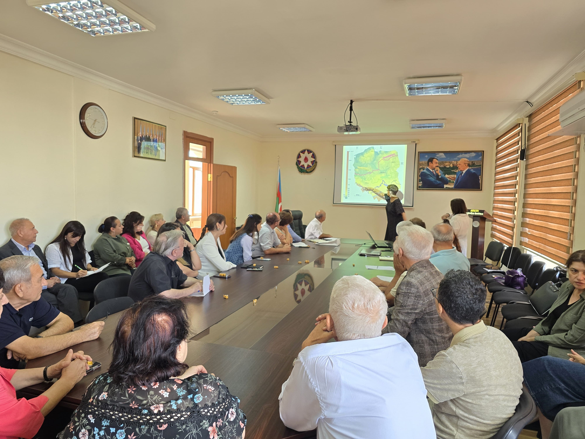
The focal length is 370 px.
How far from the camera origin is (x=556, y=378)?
5.97 ft

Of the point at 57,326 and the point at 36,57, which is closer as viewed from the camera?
the point at 57,326

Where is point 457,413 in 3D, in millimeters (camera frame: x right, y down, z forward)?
(625, 732, 1399)

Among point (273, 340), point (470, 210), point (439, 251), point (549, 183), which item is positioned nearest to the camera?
point (273, 340)

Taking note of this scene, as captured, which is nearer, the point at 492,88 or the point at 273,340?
the point at 273,340

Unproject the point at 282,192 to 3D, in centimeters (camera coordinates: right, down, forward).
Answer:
(-26, -71, 986)

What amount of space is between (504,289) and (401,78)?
270 centimetres

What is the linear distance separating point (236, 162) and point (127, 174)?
3.45 m

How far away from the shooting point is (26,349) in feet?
5.68

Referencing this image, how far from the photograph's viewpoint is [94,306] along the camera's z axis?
2250 mm

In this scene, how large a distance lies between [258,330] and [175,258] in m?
0.98

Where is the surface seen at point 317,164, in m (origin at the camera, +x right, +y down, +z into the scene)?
(0.64, -1.39, 9.46)

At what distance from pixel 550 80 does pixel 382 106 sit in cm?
226

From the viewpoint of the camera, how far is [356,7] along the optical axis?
8.98 ft

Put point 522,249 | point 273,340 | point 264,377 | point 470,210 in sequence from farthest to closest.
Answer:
point 470,210 > point 522,249 > point 273,340 > point 264,377

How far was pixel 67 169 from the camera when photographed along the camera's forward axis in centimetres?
445

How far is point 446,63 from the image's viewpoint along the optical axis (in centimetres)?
391

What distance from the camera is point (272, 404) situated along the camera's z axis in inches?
55.8

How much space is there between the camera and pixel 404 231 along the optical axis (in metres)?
2.30

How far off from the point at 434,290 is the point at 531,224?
4.29 metres

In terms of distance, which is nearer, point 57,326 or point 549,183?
point 57,326

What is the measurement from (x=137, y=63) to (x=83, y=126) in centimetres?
112

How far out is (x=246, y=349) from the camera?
1897 mm
